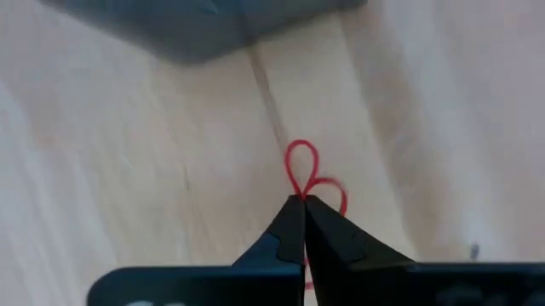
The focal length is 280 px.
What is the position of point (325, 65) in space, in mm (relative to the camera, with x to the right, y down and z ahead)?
(25, -44, 133)

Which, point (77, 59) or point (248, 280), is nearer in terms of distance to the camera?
point (248, 280)

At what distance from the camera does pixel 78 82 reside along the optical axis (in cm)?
12.9

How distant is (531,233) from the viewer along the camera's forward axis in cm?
13.8

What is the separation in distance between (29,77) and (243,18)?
105 mm

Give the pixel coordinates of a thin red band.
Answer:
(300,173)

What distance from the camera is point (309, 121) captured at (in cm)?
13.3

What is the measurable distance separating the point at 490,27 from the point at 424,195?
3.51 inches

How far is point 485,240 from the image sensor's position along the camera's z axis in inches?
5.39

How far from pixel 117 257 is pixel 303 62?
12.9 centimetres

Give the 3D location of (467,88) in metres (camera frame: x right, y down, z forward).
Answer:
(0.095, -0.033, 0.135)

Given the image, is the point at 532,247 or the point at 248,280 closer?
the point at 248,280

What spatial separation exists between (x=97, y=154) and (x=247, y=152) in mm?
71

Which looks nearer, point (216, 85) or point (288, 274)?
point (288, 274)

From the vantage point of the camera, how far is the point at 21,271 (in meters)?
0.130

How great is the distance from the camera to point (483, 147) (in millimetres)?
136

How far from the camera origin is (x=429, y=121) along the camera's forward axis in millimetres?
135

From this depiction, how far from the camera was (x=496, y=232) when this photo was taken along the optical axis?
137 mm
